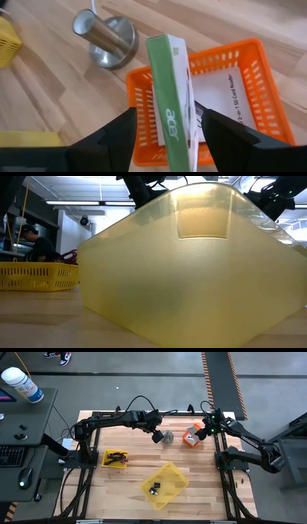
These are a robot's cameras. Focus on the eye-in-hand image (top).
Work out where to send the fingers, relative to themselves, to reach the orange basket near 251,62. Report lengths in millimetres. Format: JSON Positive means left and down and forward.
=> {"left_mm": -89, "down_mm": -22, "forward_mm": 66}
How far to the side of the end effector does the white printed card near 223,97 lie? Report lengths in millimetres. Format: JSON Positive means left.
=> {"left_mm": -70}
Robot self-check: advance 150 millimeters in gripper direction; still short of the white printed card near 223,97? Format: JSON
=> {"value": false}
